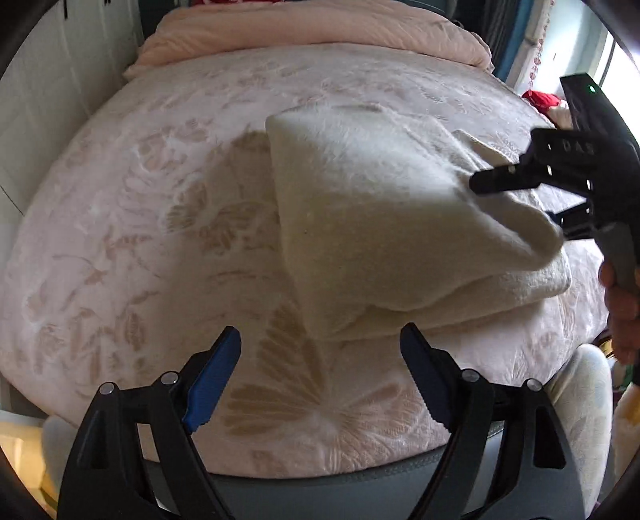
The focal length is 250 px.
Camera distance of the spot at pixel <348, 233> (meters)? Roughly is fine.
about 0.14 m

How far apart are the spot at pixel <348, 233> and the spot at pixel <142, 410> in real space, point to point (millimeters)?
about 132 mm

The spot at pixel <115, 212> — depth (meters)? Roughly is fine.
about 0.22 m

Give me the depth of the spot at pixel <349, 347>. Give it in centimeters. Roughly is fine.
about 17 cm

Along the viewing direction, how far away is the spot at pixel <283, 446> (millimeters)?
about 130 mm

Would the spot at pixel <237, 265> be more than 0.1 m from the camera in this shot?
yes

